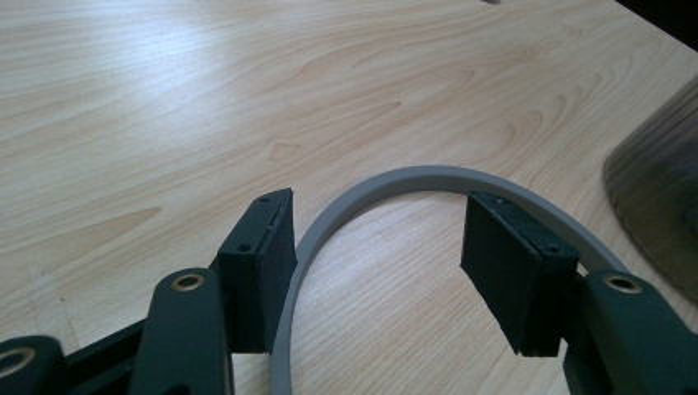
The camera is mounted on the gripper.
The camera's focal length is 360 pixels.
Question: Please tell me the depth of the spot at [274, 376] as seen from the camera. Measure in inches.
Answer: 5.2 in

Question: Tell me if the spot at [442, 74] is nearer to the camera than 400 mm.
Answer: yes

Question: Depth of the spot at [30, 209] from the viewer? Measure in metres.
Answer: 0.158 m

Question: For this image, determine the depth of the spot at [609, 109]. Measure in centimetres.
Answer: 33.7 cm

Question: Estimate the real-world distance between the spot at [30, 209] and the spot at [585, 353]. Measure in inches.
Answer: 8.2 in

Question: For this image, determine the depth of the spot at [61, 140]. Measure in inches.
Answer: 7.1 in

